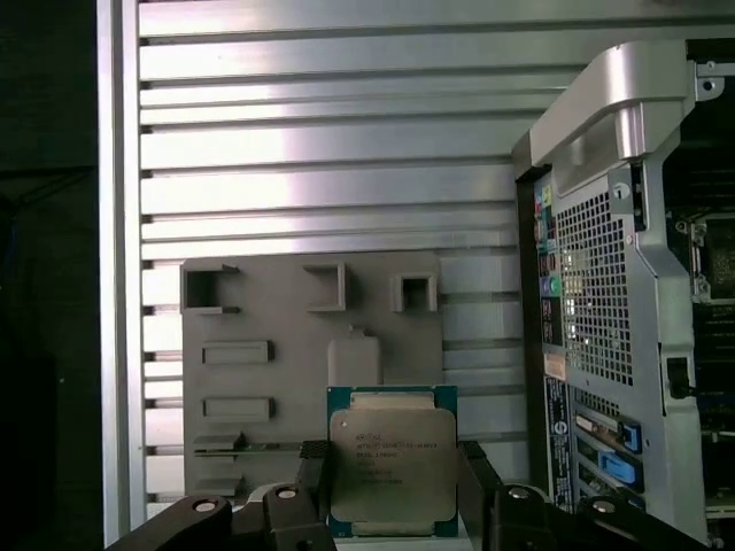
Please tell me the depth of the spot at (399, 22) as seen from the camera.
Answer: about 0.402 m
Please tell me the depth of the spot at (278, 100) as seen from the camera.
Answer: about 0.400 m
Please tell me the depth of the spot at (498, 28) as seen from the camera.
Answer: about 0.402 m
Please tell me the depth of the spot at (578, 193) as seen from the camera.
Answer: about 0.299 m
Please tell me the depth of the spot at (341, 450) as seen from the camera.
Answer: about 0.152 m
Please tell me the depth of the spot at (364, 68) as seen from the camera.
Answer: about 0.400 m
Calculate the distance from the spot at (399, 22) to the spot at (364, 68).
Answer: about 0.052 m
